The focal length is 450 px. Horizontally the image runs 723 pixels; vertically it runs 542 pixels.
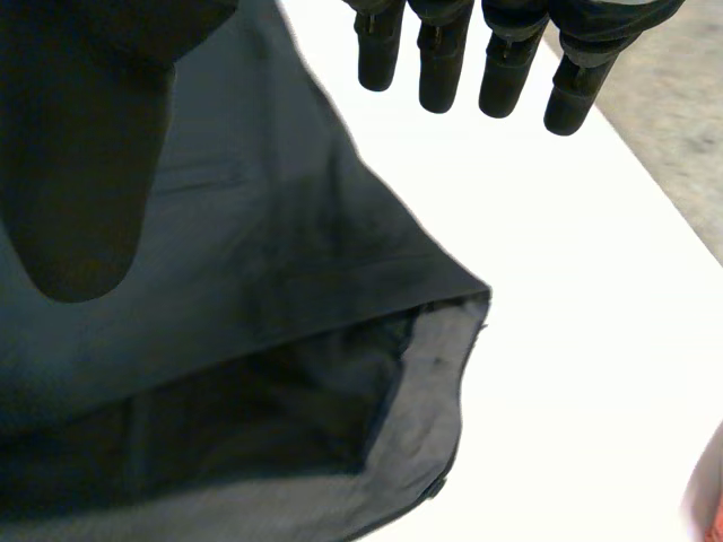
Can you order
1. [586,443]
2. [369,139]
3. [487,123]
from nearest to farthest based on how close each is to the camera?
[586,443], [369,139], [487,123]

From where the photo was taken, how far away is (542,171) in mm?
483

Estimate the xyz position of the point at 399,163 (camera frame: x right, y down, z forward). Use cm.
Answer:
(3.6, -9.0, 38.4)

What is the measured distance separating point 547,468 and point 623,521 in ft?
0.233

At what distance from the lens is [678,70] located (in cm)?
57.5

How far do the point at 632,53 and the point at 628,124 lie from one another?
0.094 meters

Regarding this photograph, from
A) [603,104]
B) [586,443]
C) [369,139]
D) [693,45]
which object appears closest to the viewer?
[586,443]

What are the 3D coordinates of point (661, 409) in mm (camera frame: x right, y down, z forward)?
(265, 124, 384)

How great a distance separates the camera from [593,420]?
341 mm

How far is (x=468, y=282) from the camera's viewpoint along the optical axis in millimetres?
352

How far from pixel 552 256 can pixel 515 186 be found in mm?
81

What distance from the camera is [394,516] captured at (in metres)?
0.244

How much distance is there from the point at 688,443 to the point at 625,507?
0.374 ft

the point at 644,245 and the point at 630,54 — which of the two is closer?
the point at 644,245

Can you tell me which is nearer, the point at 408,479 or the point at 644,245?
the point at 408,479

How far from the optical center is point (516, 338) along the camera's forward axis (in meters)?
0.346

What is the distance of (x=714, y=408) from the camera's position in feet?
1.378

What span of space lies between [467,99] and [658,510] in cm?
40.9

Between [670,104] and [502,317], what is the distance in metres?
0.467

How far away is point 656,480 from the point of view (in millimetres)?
343

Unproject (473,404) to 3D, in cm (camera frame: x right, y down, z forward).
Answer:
(7.8, 9.3, 29.9)

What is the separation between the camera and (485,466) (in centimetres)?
28.0

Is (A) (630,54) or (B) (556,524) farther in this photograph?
(A) (630,54)
